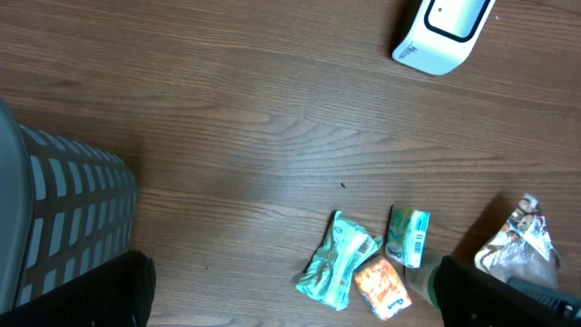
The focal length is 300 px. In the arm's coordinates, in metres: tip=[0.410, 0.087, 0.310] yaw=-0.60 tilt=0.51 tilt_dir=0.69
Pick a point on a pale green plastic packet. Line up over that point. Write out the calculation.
Pale green plastic packet: at (349, 244)
Where the gripper would land: (255, 195)
Error right in the image ≈ 0.127 m
Error up in the image ≈ -0.065 m
Image right, in the arm's axes = (cos(yaw), sin(yaw)) = (cos(-0.60), sin(-0.60)) = (0.825, -0.565)
Image up, in the arm's axes = (-sin(yaw), cos(yaw)) = (0.565, 0.825)
Move = error right × image right + error up × image up = 0.127 × (0.825, -0.565) + (-0.065) × (0.565, 0.825) = (0.068, -0.125) m
Target = tip + move = (0.410, 0.087) + (0.068, -0.125) = (0.478, -0.038) m
Length of the move = √(0.068² + (-0.125)²) = 0.142 m
Already lined up (within 0.02 m)? 0.142 ≥ 0.02, so no
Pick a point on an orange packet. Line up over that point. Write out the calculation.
Orange packet: at (378, 282)
Where the gripper would land: (255, 195)
Error right in the image ≈ 0.168 m
Error up in the image ≈ -0.119 m
Image right, in the arm's axes = (cos(yaw), sin(yaw)) = (cos(-0.60), sin(-0.60)) = (0.825, -0.565)
Image up, in the arm's axes = (-sin(yaw), cos(yaw)) = (0.565, 0.825)
Move = error right × image right + error up × image up = 0.168 × (0.825, -0.565) + (-0.119) × (0.565, 0.825) = (0.071, -0.193) m
Target = tip + move = (0.410, 0.087) + (0.071, -0.193) = (0.481, -0.106) m
Length of the move = √(0.071² + (-0.193)²) = 0.206 m
Already lined up (within 0.02 m)? 0.206 ≥ 0.02, so no
